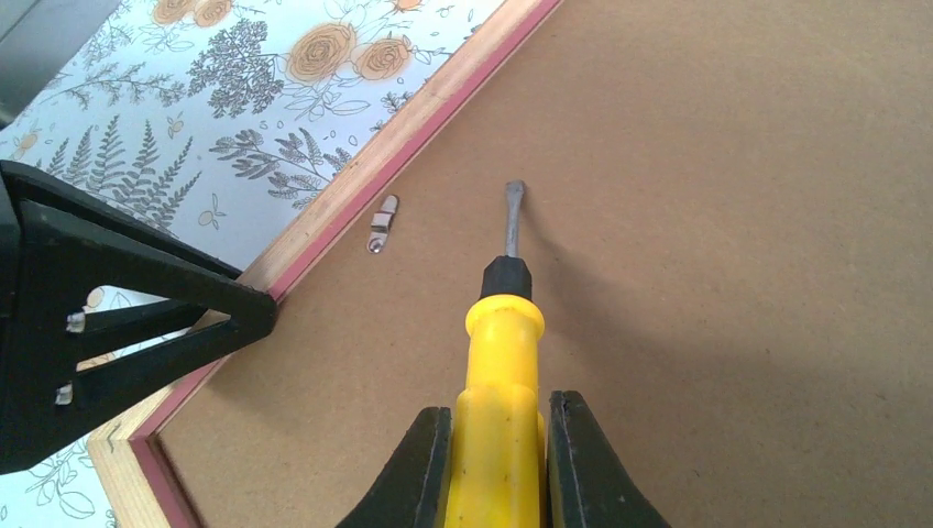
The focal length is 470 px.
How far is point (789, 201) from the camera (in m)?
0.141
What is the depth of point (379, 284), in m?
0.173
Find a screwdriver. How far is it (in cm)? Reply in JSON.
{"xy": [496, 450], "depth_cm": 8.4}
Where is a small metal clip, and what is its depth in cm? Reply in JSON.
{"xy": [380, 226], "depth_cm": 18.2}
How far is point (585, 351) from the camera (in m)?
0.143
